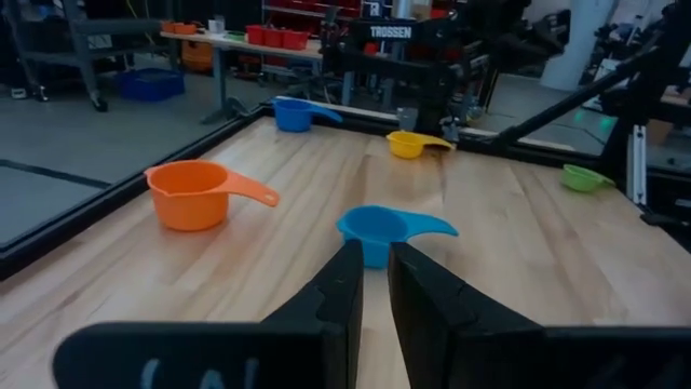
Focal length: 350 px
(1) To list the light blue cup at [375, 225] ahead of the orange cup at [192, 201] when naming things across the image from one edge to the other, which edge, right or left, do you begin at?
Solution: right
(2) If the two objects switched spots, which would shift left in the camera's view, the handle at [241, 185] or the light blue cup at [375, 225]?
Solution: the light blue cup
